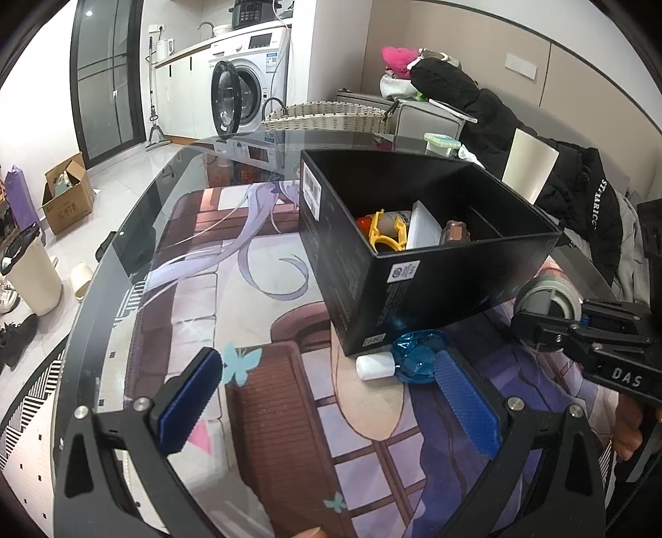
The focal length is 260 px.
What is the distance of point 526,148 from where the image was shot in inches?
10.55

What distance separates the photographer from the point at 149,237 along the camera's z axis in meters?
0.200

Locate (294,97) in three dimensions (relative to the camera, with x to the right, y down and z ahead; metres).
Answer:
(-0.169, -0.852, 0.995)

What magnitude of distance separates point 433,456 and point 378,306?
0.087 metres

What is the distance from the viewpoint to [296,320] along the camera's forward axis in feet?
0.503

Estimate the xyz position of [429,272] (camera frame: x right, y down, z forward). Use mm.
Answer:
(42, -1, 103)

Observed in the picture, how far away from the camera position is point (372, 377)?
0.122m

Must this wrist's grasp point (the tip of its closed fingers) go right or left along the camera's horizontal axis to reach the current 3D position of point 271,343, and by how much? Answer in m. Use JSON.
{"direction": "left", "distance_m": 0.033}

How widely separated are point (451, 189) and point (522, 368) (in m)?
0.176

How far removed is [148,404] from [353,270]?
92 mm

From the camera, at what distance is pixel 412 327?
0.452 feet

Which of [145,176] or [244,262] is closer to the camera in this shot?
[244,262]

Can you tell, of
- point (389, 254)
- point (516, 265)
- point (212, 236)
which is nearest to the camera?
point (389, 254)

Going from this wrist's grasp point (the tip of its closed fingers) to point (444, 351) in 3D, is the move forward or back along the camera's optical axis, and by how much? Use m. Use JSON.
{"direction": "back", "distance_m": 0.026}

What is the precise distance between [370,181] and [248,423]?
0.188 metres

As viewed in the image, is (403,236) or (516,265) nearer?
(516,265)

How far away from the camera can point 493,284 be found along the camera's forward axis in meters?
0.140

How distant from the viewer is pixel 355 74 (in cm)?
114.2

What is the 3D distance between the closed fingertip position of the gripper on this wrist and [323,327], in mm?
22

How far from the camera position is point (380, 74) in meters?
1.137

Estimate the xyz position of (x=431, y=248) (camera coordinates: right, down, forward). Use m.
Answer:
(0.040, -0.011, 0.094)

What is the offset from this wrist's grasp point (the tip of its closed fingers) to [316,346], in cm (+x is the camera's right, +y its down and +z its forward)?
(-0.7, 0.6, 1.1)

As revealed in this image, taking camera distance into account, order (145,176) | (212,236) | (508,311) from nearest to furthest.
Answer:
(508,311) → (212,236) → (145,176)

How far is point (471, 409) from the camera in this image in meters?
0.073

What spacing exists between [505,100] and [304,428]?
5.030 ft

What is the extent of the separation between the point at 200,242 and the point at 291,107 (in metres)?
1.029

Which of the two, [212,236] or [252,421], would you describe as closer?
[252,421]
